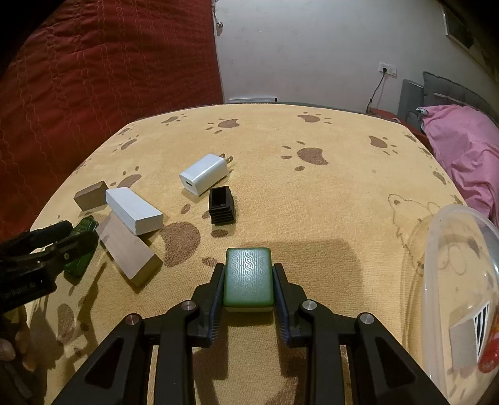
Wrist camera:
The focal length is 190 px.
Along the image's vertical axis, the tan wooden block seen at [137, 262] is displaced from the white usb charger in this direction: down.
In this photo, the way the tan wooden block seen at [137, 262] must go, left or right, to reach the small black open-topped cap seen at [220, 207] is right.
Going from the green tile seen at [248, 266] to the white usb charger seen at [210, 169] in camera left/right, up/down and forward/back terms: 3.8 centimetres to the left, 7.7 centimetres up and 7.2 centimetres forward.
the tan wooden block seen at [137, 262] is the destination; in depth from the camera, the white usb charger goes closer
